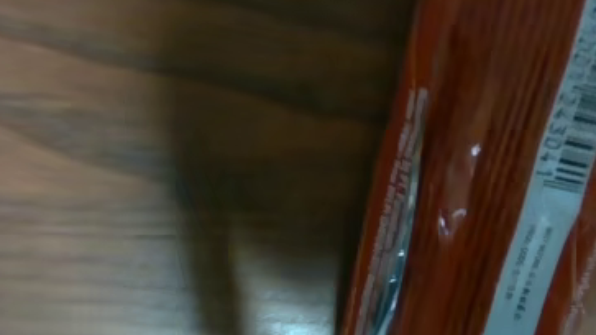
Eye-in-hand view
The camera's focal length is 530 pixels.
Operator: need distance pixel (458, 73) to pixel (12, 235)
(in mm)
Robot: Roughly 86 mm
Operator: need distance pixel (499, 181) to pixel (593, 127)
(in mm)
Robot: Roughly 17 mm
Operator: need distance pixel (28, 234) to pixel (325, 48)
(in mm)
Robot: Roughly 65 mm
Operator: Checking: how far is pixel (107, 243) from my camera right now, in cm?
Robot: Roughly 10.6 cm
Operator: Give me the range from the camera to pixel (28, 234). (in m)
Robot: Roughly 0.107 m
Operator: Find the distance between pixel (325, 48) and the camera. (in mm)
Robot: Roughly 97 mm
